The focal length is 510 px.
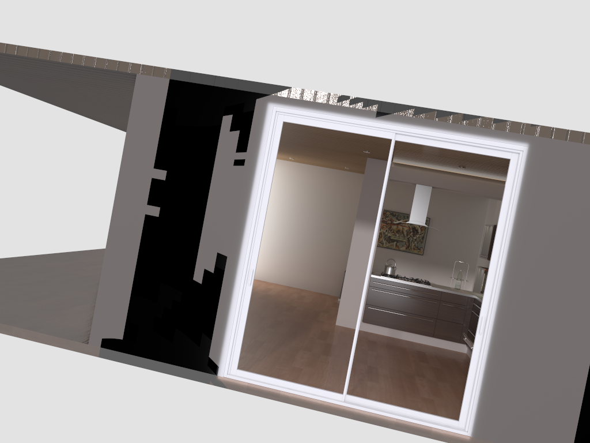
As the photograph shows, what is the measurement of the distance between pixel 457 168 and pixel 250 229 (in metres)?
3.89

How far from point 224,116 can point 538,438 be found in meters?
4.02

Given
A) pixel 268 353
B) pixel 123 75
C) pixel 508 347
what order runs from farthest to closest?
pixel 268 353, pixel 123 75, pixel 508 347

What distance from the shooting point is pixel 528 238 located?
4.45m

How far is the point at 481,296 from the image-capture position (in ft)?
26.6

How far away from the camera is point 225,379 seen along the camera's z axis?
15.9ft

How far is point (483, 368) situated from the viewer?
14.8 feet

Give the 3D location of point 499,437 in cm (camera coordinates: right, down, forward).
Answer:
(179, 189, 448)

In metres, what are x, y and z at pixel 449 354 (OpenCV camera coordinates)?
(2.29, 1.97, 7.58)

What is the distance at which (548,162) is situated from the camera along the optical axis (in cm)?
443

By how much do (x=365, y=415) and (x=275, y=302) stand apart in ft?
14.9

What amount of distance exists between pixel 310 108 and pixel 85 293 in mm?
4361

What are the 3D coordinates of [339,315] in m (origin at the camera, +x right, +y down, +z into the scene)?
(0.71, 1.50, 8.13)

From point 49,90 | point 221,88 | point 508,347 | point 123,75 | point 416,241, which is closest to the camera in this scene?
point 508,347

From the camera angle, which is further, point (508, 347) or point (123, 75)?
point (123, 75)

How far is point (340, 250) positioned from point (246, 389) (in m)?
6.49

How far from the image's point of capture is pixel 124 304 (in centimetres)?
499

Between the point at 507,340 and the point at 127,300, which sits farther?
the point at 127,300

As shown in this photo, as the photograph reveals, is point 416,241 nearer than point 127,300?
No

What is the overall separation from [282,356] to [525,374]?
2.59 m

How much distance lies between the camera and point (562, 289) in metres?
4.41

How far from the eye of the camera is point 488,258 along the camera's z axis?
8.50 meters

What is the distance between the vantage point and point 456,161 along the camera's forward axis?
6.77 m
